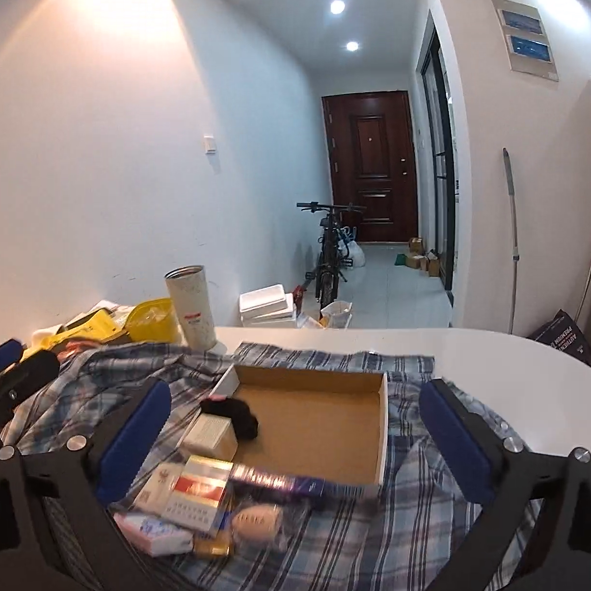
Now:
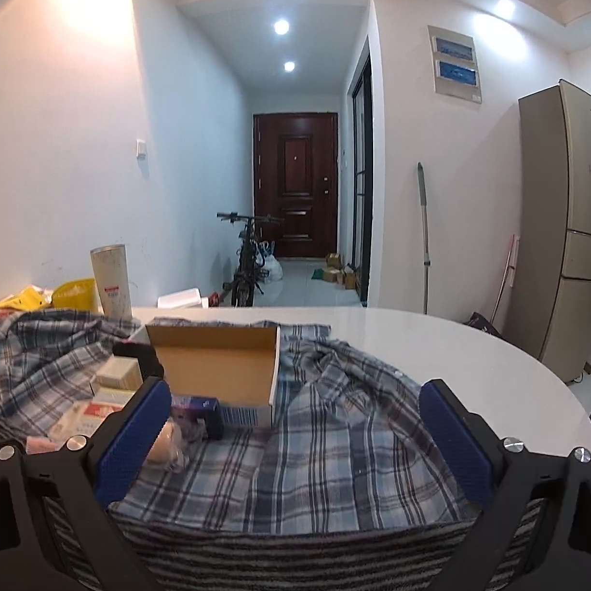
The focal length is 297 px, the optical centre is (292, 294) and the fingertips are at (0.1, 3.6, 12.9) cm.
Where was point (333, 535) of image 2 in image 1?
out of view
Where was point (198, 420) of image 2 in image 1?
[302, 499]
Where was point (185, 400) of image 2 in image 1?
[289, 480]
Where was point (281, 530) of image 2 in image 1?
out of view
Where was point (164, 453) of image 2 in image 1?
[265, 534]
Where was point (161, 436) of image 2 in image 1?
[262, 519]
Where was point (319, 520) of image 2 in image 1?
out of view
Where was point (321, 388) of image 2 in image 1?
[430, 454]
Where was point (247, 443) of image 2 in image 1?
[350, 516]
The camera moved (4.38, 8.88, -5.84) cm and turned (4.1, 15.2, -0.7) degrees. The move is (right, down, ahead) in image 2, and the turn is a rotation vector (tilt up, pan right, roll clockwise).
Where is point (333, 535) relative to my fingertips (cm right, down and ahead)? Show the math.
Same point in image 1: out of view, so can't triangulate
Estimated depth ≈ 15.6 cm
Right of the camera ≈ 2.9 cm
Down from the camera ≈ 17.0 cm
From the fingertips = (right, down, depth) - fingertips = (2.9, 17.0, 15.6) - (0.1, 3.6, 12.9) = (2.8, 13.4, 2.7) cm
Between the fingers? no
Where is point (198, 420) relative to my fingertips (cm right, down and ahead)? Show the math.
Same point in image 1: (302, 499)
Lens distortion: too large to triangulate
Estimated depth ≈ 28.1 cm
Right of the camera ≈ -9.9 cm
Down from the camera ≈ 13.2 cm
From the fingertips = (right, down, depth) - fingertips = (-9.9, 13.2, 28.1) - (0.1, 3.6, 12.9) = (-10.0, 9.6, 15.2) cm
Between the fingers? no
